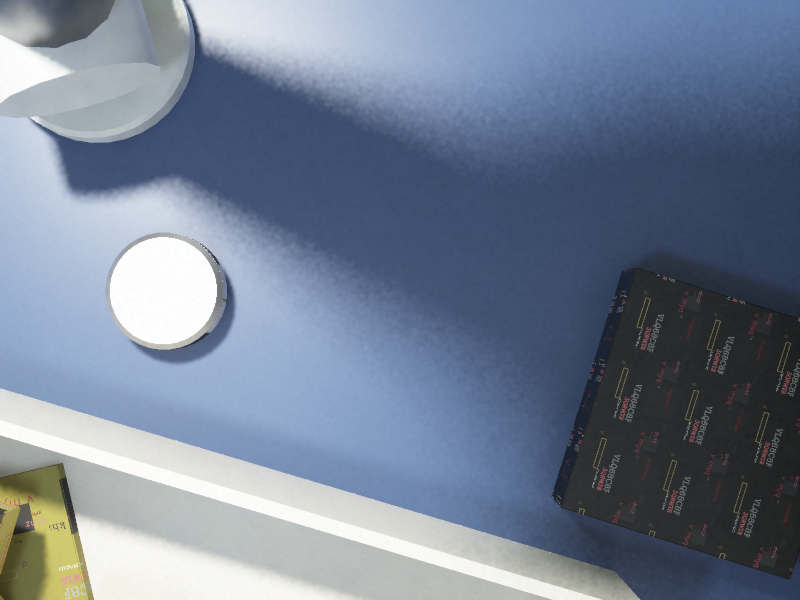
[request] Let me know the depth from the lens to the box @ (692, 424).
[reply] 1.025 metres.
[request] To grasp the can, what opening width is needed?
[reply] 0.086 metres.
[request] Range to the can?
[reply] 1.061 metres.
